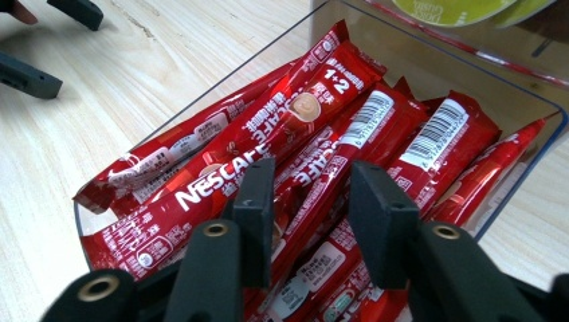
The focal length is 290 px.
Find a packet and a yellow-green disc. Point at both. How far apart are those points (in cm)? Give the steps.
Packet: at (459, 132), depth ≈ 11.3 cm
Yellow-green disc: at (467, 16), depth ≈ 9.8 cm
Gap across the image ≈ 3.8 cm
Depth gap = 11.3 - 9.8 = 1.5 cm
Total distance = √(gap across the image² + depth gap²) = √(3.8² + 1.5²) = 4.1 cm
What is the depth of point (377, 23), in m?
0.135
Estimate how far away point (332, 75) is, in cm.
13.4
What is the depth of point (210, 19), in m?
0.300
